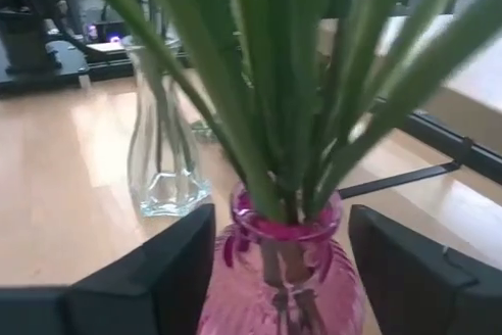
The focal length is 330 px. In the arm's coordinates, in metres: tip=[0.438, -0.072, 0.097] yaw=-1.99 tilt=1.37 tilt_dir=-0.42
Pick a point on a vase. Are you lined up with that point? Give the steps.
Vase: pixel (281, 302)
Spot straight below the gripper: below the image
Offset right in the image ≈ -0.002 m
Offset up in the image ≈ -0.013 m (measured in the arm's xy plane; from this camera angle, the point appears above the landing spot)
Image right, in the arm's axes = (cos(yaw), sin(yaw)) = (cos(-1.99), sin(-1.99)) = (-0.407, -0.913)
Image up, in the arm's axes = (-sin(yaw), cos(yaw)) = (0.913, -0.407)
Move = offset right * image right + offset up * image up = -0.002 * (-0.407, -0.913) + (-0.013) * (0.913, -0.407) = (-0.011, 0.007) m
New position = tip + move = (0.438, -0.072) + (-0.011, 0.007) = (0.427, -0.065) m
Length of the move = sqrt((-0.011)^2 + 0.007^2) = 0.013 m
Lined up (within 0.02 m)? 0.013 < 0.02, so yes
